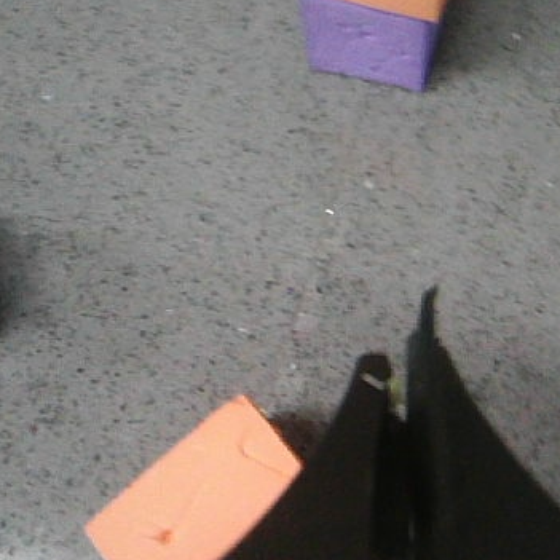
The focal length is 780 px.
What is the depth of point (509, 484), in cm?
7.8
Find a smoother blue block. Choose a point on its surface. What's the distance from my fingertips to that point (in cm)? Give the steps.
Where the fingertips would meet: at (410, 412), depth: about 11.7 cm
Smoother blue block: at (358, 40), depth: about 36.4 cm
Ahead = object depth - fingertip depth = 36.4 - 11.7 = 24.7 cm
Right of the fingertips: about -1.8 cm
Down from the fingertips: about -10.4 cm
Total distance = sqrt(ahead^2 + right^2 + down^2) = sqrt(24.7^2 + (-1.8)^2 + (-10.4)^2) = 26.9 cm
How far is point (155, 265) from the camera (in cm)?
35.3
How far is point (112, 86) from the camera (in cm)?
39.4
